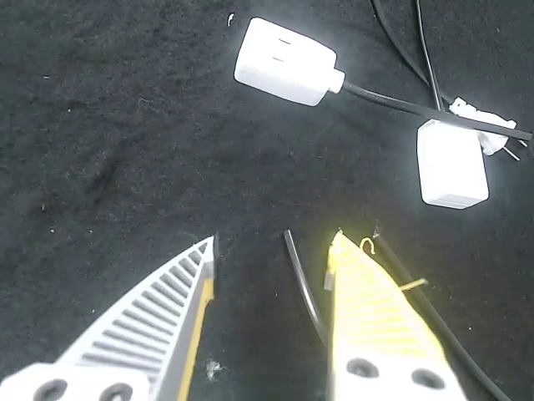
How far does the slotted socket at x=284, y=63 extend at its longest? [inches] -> 2.2 inches
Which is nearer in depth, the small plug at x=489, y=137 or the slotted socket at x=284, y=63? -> the slotted socket
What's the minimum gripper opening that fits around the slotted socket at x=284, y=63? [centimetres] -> 3.4 centimetres
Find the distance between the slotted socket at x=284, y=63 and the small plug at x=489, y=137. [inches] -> 5.2 inches
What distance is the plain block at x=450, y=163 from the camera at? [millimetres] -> 203 millimetres
